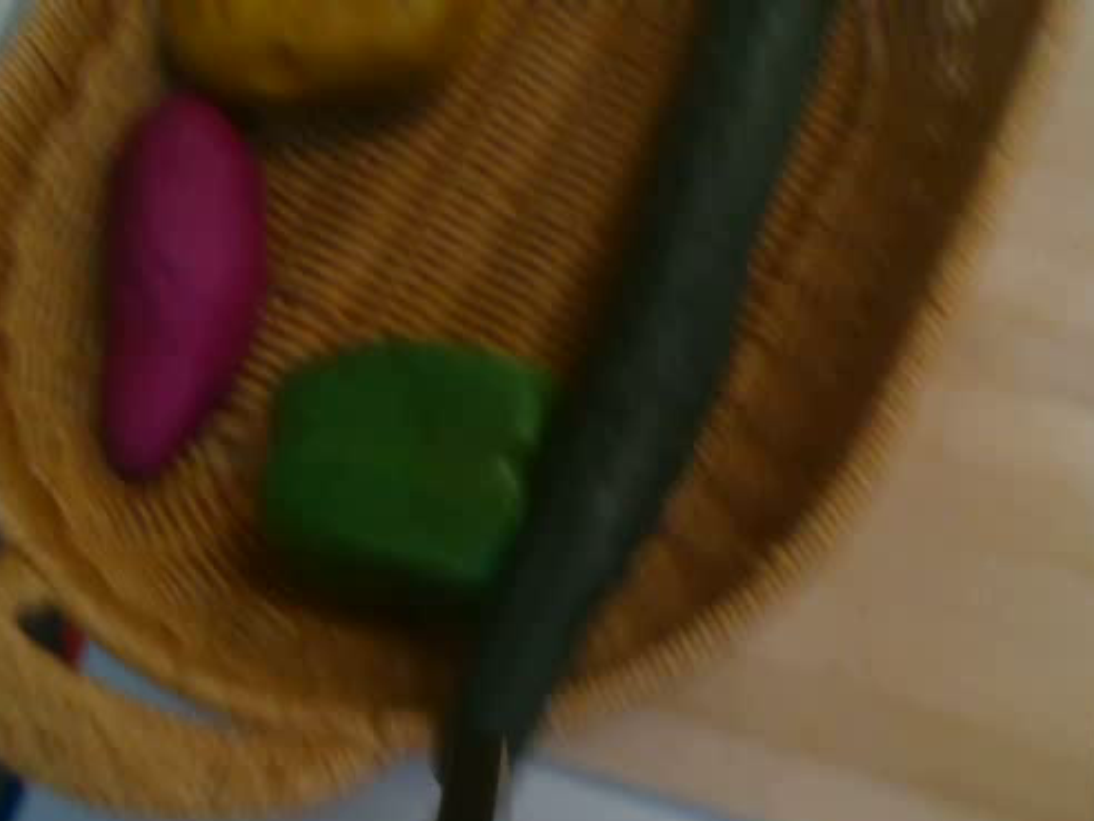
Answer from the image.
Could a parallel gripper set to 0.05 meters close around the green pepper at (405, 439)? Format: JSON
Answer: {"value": false}
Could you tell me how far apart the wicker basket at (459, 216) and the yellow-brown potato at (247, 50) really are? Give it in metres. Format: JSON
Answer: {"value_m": 0.074}
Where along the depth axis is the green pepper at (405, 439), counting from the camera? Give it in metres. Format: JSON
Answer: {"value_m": 0.346}
